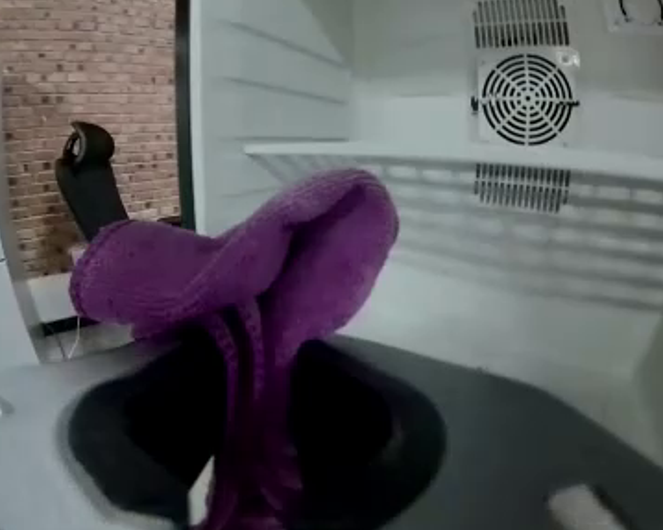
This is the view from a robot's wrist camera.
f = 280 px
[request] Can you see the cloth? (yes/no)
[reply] Yes.
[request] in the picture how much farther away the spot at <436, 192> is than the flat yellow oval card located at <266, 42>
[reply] No flat yellow oval card in this image.
